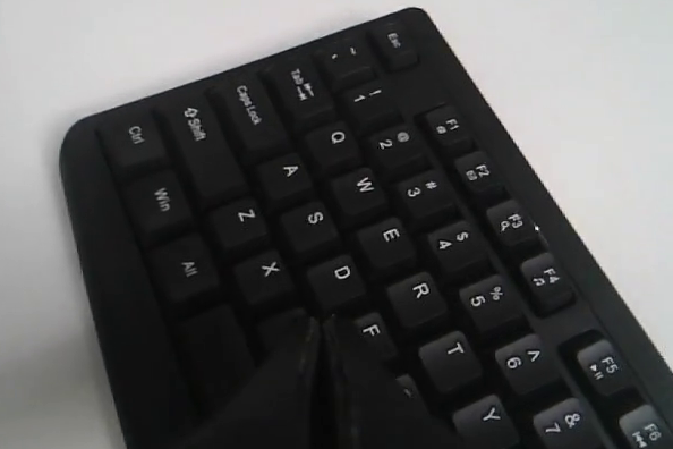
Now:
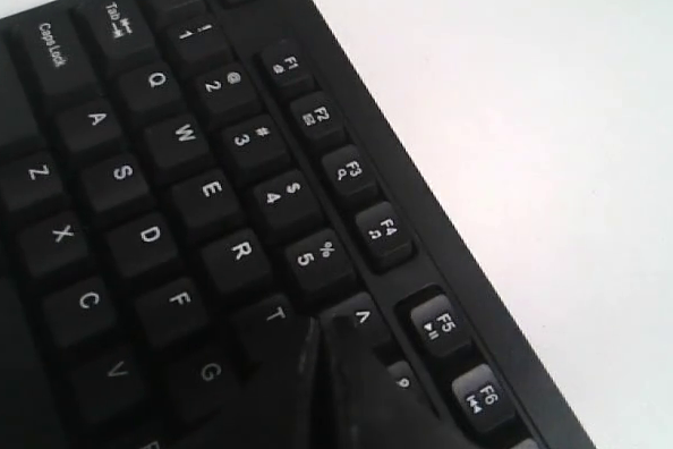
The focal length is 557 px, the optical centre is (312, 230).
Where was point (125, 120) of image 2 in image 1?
[313, 172]
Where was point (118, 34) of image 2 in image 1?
[302, 97]
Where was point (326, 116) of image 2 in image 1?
[487, 172]
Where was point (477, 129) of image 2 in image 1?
[607, 186]
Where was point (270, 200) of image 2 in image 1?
[442, 246]
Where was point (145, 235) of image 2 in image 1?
[338, 273]
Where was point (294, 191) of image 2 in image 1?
[462, 239]
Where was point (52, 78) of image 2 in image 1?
[251, 134]
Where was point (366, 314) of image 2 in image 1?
[536, 353]
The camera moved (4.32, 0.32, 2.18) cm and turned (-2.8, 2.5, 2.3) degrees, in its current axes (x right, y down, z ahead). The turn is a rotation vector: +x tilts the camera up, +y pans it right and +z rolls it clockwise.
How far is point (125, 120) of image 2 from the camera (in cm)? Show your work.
Same point in image 1: (313, 172)
Lens distortion: small
Without the rotation = (313, 172) rotated by (2.8, -2.5, -2.3) degrees = (286, 145)
Disparity in x = 286 - 125 = 161 px
Pixels from centre = 286 - 312 = -26 px
Depth = (focal length · move right - pixels from centre · move ahead) / disparity = (557 · 4.32 - (-26) · 2.18) / 161 = (2406.24 - (-56.68)) / 161 = 2462.92 / 161 = 15.3 cm
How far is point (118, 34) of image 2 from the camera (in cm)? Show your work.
Same point in image 1: (302, 97)
Lens distortion: small
Without the rotation = (302, 97) rotated by (2.8, -2.5, -2.3) degrees = (271, 69)
Disparity in x = 271 - 118 = 153 px
Pixels from centre = 271 - 312 = -41 px
Depth = (focal length · move right - pixels from centre · move ahead) / disparity = (557 · 4.32 - (-41) · 2.18) / 153 = (2406.24 - (-89.38)) / 153 = 2495.62 / 153 = 16.3 cm
